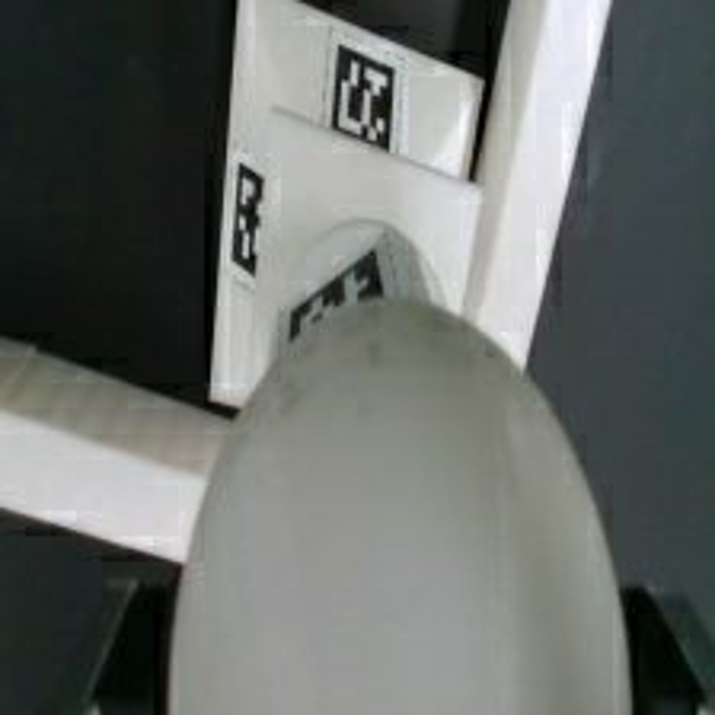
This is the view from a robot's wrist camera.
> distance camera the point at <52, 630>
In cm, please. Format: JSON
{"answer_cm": 21.4}
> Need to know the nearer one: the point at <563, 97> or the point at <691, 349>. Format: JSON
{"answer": "point at <563, 97>"}
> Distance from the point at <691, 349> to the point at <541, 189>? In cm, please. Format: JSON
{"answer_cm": 10.5}
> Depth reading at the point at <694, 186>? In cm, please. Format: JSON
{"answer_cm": 20.6}
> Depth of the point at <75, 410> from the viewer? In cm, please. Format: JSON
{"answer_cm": 17.4}
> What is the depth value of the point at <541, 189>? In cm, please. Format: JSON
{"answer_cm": 16.7}
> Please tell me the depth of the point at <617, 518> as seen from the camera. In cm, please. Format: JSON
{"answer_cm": 23.5}
